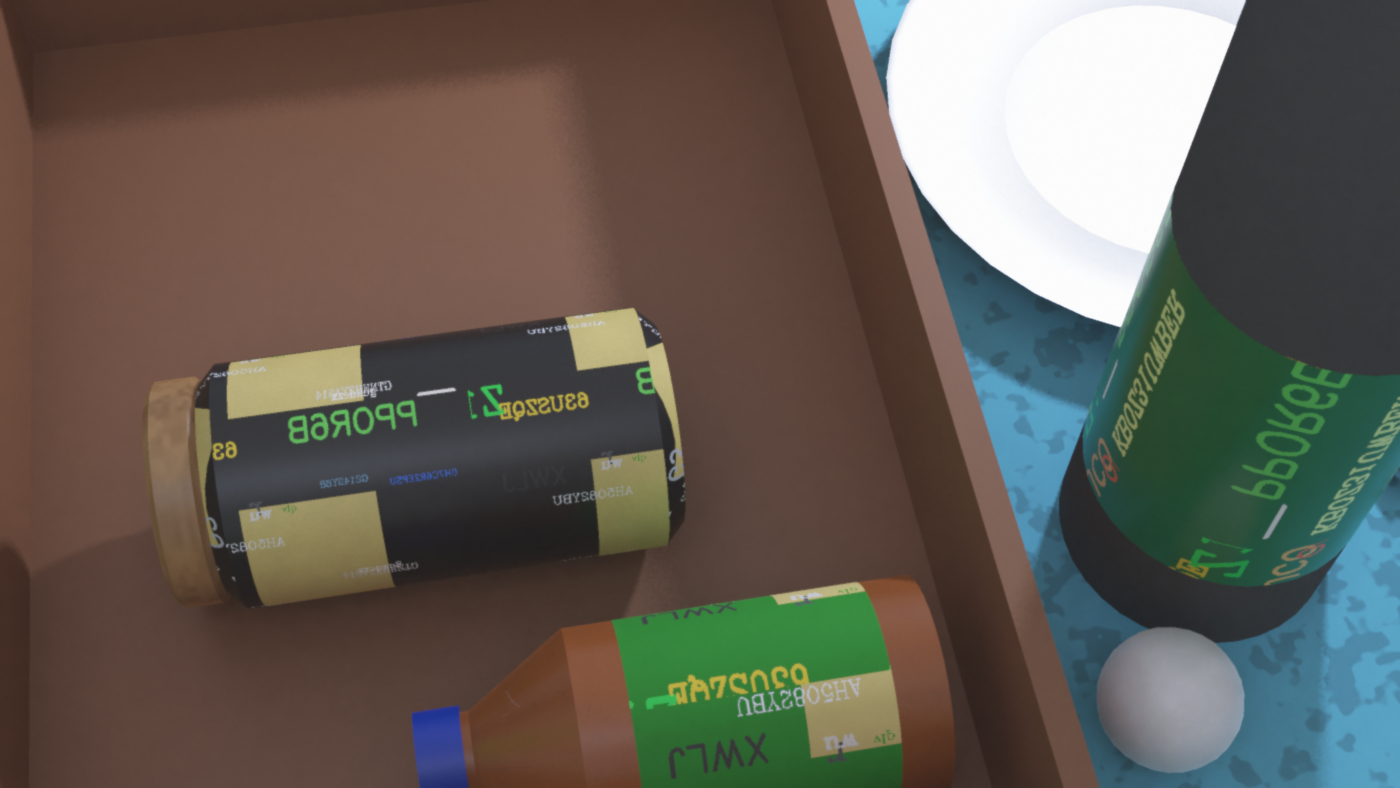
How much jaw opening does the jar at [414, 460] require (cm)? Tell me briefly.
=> Roughly 7.3 cm.
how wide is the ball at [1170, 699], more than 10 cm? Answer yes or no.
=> no
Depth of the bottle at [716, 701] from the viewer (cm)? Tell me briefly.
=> 50.7 cm or so.
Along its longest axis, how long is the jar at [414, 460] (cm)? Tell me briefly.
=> About 15.2 cm, I think.
